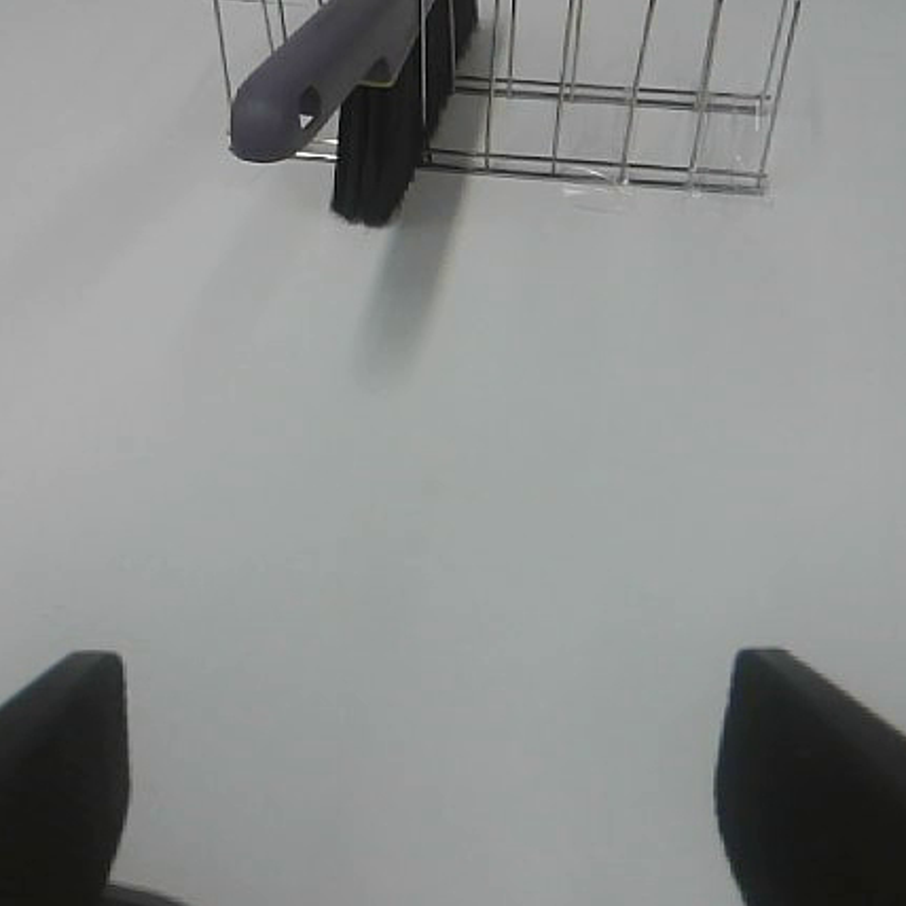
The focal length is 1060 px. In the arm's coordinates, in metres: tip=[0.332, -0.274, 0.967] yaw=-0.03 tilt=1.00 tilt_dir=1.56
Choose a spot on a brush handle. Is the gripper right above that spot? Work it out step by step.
Brush handle: pixel (358, 41)
Spot straight below the gripper: below the image
Gap right in the image ≈ -0.025 m
Gap up in the image ≈ 0.354 m
Image right, in the arm's axes = (cos(yaw), sin(yaw)) = (cos(-0.03), sin(-0.03)) = (1.000, -0.030)
Image up, in the arm's axes = (-sin(yaw), cos(yaw)) = (0.030, 1.000)
Move = gap right × image right + gap up × image up = -0.025 × (1.000, -0.030) + 0.354 × (0.030, 1.000) = (-0.014, 0.355) m
Target = tip + move = (0.332, -0.274) + (-0.014, 0.355) = (0.318, 0.081) m
Length of the move = √((-0.014)² + 0.355²) = 0.355 m
Lined up (within 0.02 m)? 0.355 ≥ 0.02, so no
